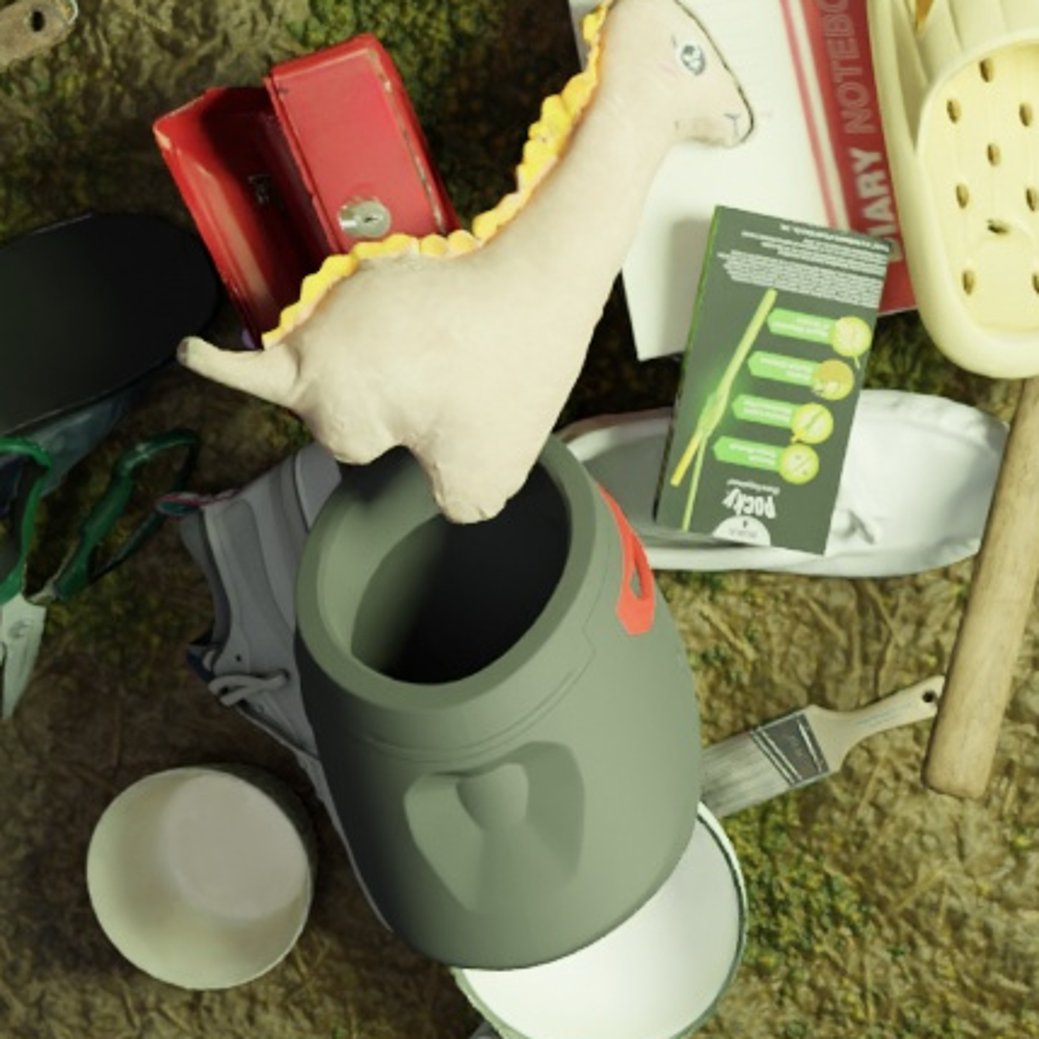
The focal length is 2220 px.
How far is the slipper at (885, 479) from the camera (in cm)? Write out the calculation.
Edges: (560, 436), (1007, 439)
True size parallel to the image plane ≈ 21.7 cm
Size in pixels = sqrt((1007 - 560)^2 + (439 - 436)^2) = 447 px
Depth = focal length * true size / size in pixels = 2220 * 21.7 / 447 = 107.8 cm
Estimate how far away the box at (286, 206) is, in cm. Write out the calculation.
Edges: (198, 231), (420, 123)
True size parallel to the image plane ≈ 11.6 cm
Size in pixels = sqrt((420 - 198)^2 + (231 - 123)^2) = 247 px
Depth = focal length * true size / size in pixels = 2220 * 11.6 / 247 = 104.3 cm
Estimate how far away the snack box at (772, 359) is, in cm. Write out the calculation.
Edges: (806, 222), (739, 545)
True size parallel to the image plane ≈ 15.1 cm
Size in pixels = sqrt((806 - 739)^2 + (545 - 222)^2) = 330 px
Depth = focal length * true size / size in pixels = 2220 * 15.1 / 330 = 101.6 cm
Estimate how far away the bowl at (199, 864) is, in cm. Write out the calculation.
Edges: (85, 874), (314, 874)
True size parallel to the image plane ≈ 11.7 cm
Size in pixels = 314 - 85 = 229 px
Depth = focal length * true size / size in pixels = 2220 * 11.7 / 229 = 113.4 cm
